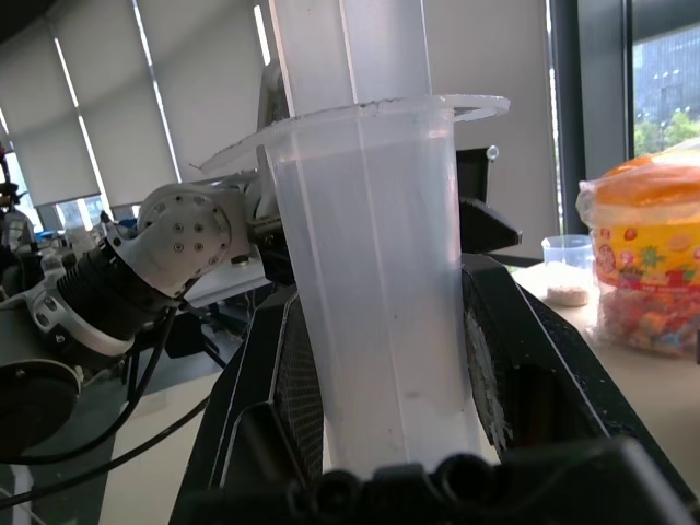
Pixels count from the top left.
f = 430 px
Distance from camera: which is greater, the point at column 111, row 252 or the point at column 389, row 327?
A) the point at column 389, row 327
B) the point at column 111, row 252
Answer:
B
Distance from camera: which is greater, the point at column 615, row 282 or the point at column 354, row 140?
A) the point at column 354, row 140
B) the point at column 615, row 282
Answer:
B
Distance from camera: which is greater, the point at column 158, row 206 or the point at column 307, row 342?
A) the point at column 158, row 206
B) the point at column 307, row 342
Answer:
A
Checking: how far is the point at column 167, row 264 from my camera right now?
A) 6.6in
B) 10.1in
Answer:
B
